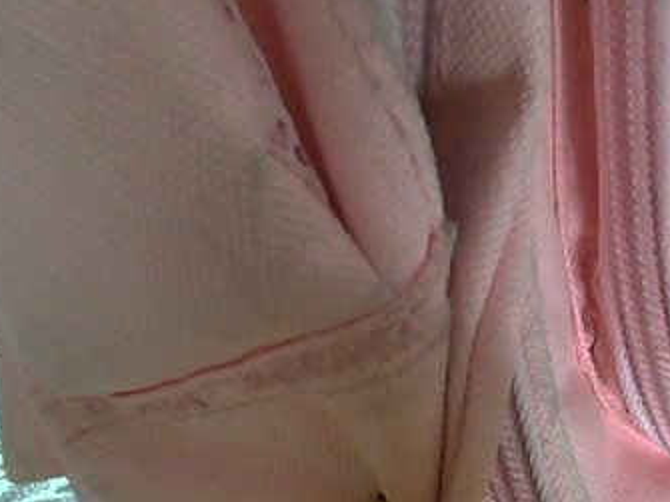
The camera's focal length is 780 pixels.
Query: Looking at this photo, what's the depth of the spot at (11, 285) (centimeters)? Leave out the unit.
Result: 8.8
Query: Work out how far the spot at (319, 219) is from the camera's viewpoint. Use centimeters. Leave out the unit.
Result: 7.4
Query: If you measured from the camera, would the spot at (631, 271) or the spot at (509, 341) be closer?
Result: spot at (509, 341)
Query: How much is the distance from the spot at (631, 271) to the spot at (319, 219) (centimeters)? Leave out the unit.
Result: 5.8
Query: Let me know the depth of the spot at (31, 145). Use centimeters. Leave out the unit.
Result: 7.9
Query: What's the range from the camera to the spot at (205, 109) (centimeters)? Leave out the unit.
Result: 7.3
